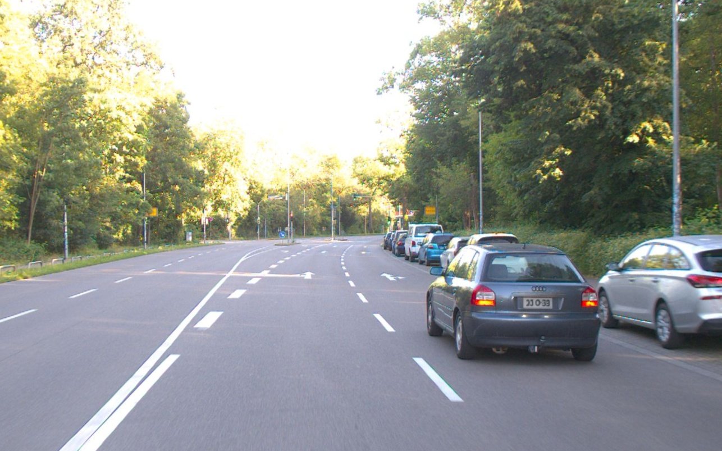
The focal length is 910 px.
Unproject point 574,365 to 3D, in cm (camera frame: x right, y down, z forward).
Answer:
(250, 156, 1082)

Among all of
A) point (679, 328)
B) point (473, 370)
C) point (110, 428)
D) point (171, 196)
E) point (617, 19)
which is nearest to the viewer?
point (110, 428)

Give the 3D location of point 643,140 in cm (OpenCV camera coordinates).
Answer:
(944, -271, 3099)

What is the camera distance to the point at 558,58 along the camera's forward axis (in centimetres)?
2860

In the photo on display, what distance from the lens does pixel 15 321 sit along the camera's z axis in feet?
47.5

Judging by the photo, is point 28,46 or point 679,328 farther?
point 28,46

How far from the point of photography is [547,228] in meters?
40.4

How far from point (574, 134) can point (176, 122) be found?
2093 inches

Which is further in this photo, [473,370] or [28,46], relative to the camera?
[28,46]

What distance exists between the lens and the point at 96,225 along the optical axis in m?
62.9

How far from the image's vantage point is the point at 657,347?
12.6 meters

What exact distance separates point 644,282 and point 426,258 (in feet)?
101

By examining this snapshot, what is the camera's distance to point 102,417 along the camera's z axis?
721 centimetres

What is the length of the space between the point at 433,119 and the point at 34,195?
3601 centimetres

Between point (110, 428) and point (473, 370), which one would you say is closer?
point (110, 428)

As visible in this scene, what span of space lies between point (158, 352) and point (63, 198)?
119 feet

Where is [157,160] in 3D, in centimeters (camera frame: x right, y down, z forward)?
(-1763, -533, 7771)

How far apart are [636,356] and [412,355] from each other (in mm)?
2818

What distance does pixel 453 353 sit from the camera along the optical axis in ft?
38.5

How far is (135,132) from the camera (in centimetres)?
7125

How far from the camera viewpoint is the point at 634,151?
2916 cm

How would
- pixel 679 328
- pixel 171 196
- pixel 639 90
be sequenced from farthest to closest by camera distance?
1. pixel 171 196
2. pixel 639 90
3. pixel 679 328

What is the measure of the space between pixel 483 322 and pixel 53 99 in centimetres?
4069
